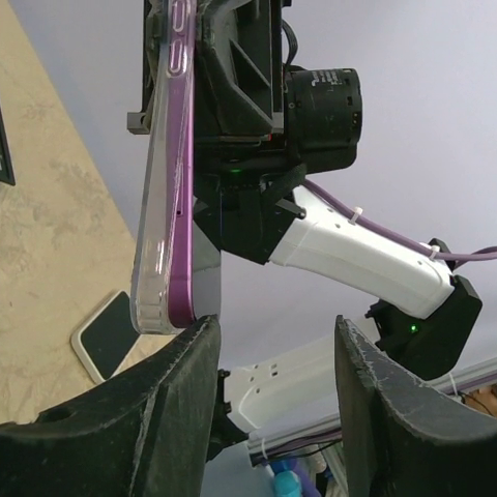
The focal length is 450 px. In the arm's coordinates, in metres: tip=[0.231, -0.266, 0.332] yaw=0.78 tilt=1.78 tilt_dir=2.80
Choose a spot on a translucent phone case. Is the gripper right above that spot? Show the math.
Translucent phone case: at (172, 93)
Where the gripper would land: left of the image
Offset right in the image ≈ -0.079 m (measured parallel to the ground, though from here the point appears right of the landing spot)
Offset up in the image ≈ 0.018 m
Image right, in the arm's axes = (cos(yaw), sin(yaw)) = (cos(0.78), sin(0.78)) = (0.711, 0.703)
Image up, in the arm's axes = (-sin(yaw), cos(yaw)) = (-0.703, 0.711)
Move = offset right * image right + offset up * image up = -0.079 * (0.711, 0.703) + 0.018 * (-0.703, 0.711) = (-0.069, -0.043) m
Target = tip + move = (0.231, -0.266) + (-0.069, -0.043) = (0.162, -0.309) m
Distance to move = sqrt((-0.069)^2 + (-0.043)^2) = 0.081 m
Lined up (within 0.02 m)? 0.081 >= 0.02, so no
